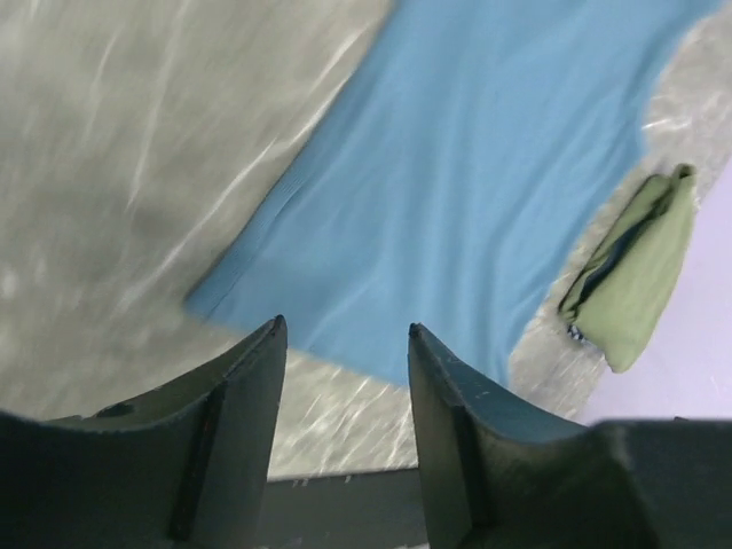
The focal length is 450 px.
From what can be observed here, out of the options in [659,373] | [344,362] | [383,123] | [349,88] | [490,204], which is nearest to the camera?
[349,88]

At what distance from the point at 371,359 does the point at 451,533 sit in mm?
284

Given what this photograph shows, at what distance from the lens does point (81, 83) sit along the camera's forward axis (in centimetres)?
17.3

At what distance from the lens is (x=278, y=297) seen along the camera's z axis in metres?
0.276

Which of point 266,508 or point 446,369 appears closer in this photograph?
point 446,369

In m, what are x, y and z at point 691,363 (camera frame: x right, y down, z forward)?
(0.530, 0.146, 0.722)

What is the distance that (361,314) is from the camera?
1.079 feet

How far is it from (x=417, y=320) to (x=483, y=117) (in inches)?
6.49

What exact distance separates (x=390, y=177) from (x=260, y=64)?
0.109 metres

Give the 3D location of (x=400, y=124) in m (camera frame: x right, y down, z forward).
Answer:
(0.021, -0.093, 0.278)

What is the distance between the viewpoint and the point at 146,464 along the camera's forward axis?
0.182 ft

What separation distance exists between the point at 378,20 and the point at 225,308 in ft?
0.589

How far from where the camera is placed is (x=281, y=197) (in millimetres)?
248

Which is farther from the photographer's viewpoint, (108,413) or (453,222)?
(453,222)

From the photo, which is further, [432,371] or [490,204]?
[490,204]

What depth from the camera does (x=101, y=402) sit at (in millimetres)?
233

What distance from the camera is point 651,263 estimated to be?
1.790 ft

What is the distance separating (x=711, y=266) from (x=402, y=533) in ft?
2.145

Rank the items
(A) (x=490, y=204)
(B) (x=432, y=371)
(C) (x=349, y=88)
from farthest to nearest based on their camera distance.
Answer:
(A) (x=490, y=204) → (C) (x=349, y=88) → (B) (x=432, y=371)

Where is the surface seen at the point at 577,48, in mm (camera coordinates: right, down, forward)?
(169, -180, 355)

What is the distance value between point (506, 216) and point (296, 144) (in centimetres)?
22.0

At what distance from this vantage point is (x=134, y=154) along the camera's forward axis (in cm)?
19.5

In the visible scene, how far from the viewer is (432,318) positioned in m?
0.386
